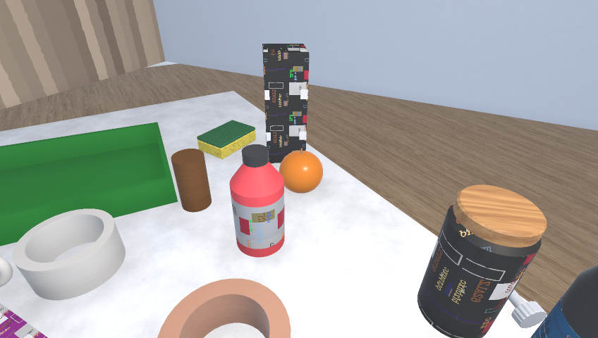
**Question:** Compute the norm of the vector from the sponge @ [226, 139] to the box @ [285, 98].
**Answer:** Best guess: 15.5 cm.

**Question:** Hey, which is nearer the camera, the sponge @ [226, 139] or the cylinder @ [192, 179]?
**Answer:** The cylinder is the nearer one.

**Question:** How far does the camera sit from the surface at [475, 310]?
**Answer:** About 28.0 cm.

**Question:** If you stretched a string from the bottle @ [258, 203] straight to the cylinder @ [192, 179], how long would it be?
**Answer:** That's roughly 13.8 cm.

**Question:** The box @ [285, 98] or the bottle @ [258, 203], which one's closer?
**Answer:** I'd say the bottle.

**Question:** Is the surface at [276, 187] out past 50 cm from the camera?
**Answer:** no

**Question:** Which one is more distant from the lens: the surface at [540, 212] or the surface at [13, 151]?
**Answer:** The surface at [13, 151] lies farther out.

